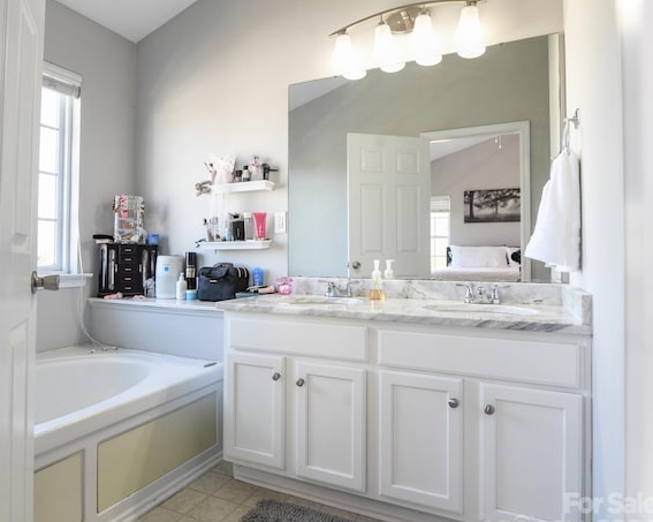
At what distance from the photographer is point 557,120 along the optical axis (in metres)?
1.87

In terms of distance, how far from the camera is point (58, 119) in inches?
100

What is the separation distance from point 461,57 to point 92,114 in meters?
2.25

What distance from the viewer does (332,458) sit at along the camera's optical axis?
1.69 m

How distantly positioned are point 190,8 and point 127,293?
6.34 ft

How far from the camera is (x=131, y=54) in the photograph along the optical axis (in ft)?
9.63

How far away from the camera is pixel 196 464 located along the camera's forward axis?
2002mm

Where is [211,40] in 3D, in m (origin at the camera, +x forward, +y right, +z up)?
(2.71, -0.75, 1.43)

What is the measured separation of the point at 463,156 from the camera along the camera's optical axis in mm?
2043

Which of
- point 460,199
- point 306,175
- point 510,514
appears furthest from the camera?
point 306,175

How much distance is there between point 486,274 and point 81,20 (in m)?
2.84

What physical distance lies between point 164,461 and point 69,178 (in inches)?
72.4

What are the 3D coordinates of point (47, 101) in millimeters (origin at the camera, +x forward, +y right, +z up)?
(2496, -1689, 963)

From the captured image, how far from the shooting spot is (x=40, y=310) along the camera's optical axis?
2.37 m

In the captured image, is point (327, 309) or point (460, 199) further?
point (460, 199)

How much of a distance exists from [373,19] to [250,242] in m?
1.39

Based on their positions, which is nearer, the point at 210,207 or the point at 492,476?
the point at 492,476

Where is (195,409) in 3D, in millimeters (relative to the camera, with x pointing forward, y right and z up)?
(2018, -642, -725)

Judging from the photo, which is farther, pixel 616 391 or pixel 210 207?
pixel 210 207

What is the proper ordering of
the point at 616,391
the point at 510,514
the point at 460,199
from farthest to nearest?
the point at 460,199 > the point at 510,514 > the point at 616,391

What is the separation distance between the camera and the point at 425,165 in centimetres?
212

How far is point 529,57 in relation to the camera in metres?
1.95

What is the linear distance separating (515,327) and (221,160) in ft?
6.37
